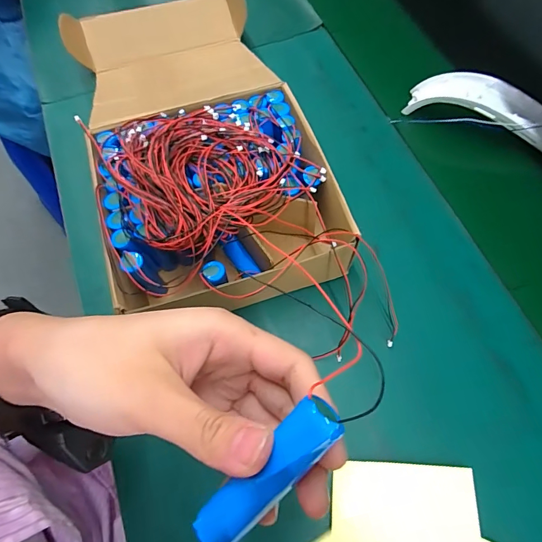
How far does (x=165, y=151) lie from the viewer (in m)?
0.35

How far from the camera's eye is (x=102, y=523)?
339 millimetres

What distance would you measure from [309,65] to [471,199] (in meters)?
0.28

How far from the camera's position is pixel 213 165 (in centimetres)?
34.7

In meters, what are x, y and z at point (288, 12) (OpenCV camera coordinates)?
(0.025, -0.373, 0.553)

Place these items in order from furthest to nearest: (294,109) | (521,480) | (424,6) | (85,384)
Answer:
(424,6)
(294,109)
(521,480)
(85,384)

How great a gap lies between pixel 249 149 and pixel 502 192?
1.092ft

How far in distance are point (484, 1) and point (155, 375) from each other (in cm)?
214.8

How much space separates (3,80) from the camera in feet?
2.55

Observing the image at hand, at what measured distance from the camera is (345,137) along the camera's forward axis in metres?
0.46

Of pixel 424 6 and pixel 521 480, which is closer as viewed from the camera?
pixel 521 480

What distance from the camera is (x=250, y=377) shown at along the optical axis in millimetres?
176

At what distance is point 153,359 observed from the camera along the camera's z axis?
15.7 cm

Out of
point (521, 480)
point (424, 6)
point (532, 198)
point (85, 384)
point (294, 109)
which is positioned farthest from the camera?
point (424, 6)

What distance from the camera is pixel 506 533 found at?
0.27 m

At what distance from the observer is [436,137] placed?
0.49 m

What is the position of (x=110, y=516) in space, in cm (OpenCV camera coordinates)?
(-14.3, 21.9, 34.8)

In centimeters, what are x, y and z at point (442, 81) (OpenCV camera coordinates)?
(21.0, -23.1, 45.7)

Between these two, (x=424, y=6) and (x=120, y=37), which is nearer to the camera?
(x=120, y=37)

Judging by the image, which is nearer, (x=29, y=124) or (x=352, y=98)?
(x=352, y=98)

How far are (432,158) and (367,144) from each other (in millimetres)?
117

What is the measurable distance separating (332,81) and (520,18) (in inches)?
64.59

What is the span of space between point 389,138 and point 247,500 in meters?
0.42
